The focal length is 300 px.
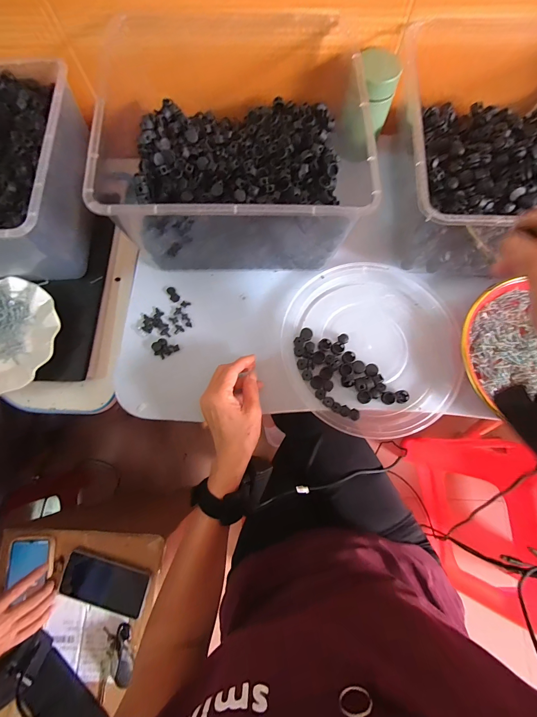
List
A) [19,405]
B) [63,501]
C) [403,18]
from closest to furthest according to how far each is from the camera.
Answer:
[403,18] → [19,405] → [63,501]

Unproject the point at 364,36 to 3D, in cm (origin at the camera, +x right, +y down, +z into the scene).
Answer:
(12.5, -42.0, 39.5)

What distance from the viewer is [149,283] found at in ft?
1.403

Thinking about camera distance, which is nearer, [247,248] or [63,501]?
[247,248]

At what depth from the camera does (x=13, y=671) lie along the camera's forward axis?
0.463m

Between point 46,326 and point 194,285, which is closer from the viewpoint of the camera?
point 194,285

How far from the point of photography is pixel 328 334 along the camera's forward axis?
0.422m

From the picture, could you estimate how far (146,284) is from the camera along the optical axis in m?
0.428

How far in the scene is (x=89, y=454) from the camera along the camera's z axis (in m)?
0.968

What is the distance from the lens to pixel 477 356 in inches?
15.85

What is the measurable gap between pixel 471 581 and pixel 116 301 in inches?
38.73

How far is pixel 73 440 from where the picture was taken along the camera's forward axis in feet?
3.106

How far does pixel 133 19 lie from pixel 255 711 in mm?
675

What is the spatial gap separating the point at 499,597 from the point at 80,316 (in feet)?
3.307

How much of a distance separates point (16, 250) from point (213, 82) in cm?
38.0

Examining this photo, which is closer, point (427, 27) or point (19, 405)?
point (427, 27)

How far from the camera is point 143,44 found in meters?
0.393

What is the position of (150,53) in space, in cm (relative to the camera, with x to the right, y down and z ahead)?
(-15.7, -40.8, 40.4)

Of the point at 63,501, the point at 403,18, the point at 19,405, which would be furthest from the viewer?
the point at 63,501

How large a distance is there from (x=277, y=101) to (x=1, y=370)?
57.6 cm

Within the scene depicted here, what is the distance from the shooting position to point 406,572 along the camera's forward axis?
37.2 cm

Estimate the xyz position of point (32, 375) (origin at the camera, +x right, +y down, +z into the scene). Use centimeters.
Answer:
(-34.1, 2.5, 43.6)

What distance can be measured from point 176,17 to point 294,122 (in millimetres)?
184
